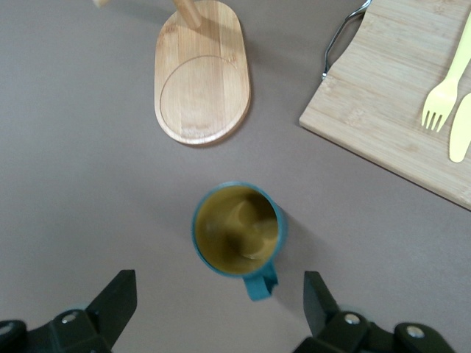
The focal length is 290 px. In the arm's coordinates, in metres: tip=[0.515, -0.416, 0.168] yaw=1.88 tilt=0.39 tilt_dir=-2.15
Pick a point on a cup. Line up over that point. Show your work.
Cup: pixel (239, 228)
Where the gripper would land: (250, 272)
Offset right in the picture ~ -0.032 m
Offset up in the picture ~ 0.042 m
Picture right, in the arm's axes = (cos(yaw), sin(yaw)) = (cos(1.88), sin(1.88)) = (-0.304, 0.953)
Picture up, in the arm's axes = (-sin(yaw), cos(yaw)) = (-0.953, -0.304)
Move = offset right * picture right + offset up * picture up = -0.032 * (-0.304, 0.953) + 0.042 * (-0.953, -0.304) = (-0.030, -0.043) m
Goal = tip + move = (0.515, -0.416) + (-0.030, -0.043) = (0.485, -0.459) m
Length of the move = sqrt((-0.030)**2 + (-0.043)**2) = 0.052 m
Already lined up (within 0.02 m)? 0.052 >= 0.02, so no
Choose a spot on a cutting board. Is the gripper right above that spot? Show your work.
Cutting board: pixel (365, 108)
Where the gripper would land: (250, 272)
Offset right in the picture ~ 0.120 m
Offset up in the picture ~ 0.169 m
Picture right, in the arm's axes = (cos(yaw), sin(yaw)) = (cos(1.88), sin(1.88)) = (-0.304, 0.953)
Picture up, in the arm's axes = (-sin(yaw), cos(yaw)) = (-0.953, -0.304)
Move = offset right * picture right + offset up * picture up = 0.120 * (-0.304, 0.953) + 0.169 * (-0.953, -0.304) = (-0.198, 0.063) m
Goal = tip + move = (0.515, -0.416) + (-0.198, 0.063) = (0.317, -0.353) m
Length of the move = sqrt((-0.198)**2 + 0.063**2) = 0.208 m
Lined up (within 0.02 m)? 0.208 >= 0.02, so no
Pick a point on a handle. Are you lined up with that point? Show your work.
Handle: pixel (192, 11)
Where the gripper would land: (250, 272)
Offset right in the picture ~ -0.082 m
Offset up in the picture ~ 0.326 m
Picture right, in the arm's axes = (cos(yaw), sin(yaw)) = (cos(1.88), sin(1.88)) = (-0.304, 0.953)
Picture up, in the arm's axes = (-sin(yaw), cos(yaw)) = (-0.953, -0.304)
Move = offset right * picture right + offset up * picture up = -0.082 * (-0.304, 0.953) + 0.326 * (-0.953, -0.304) = (-0.286, -0.177) m
Goal = tip + move = (0.515, -0.416) + (-0.286, -0.177) = (0.229, -0.593) m
Length of the move = sqrt((-0.286)**2 + (-0.177)**2) = 0.336 m
Lined up (within 0.02 m)? 0.336 >= 0.02, so no
